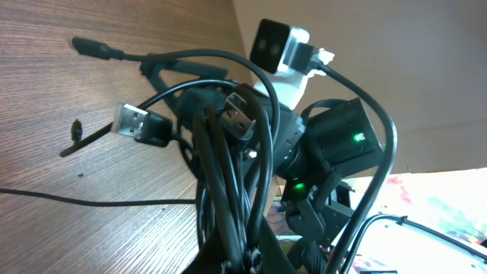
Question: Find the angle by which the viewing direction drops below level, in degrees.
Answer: ~24°.

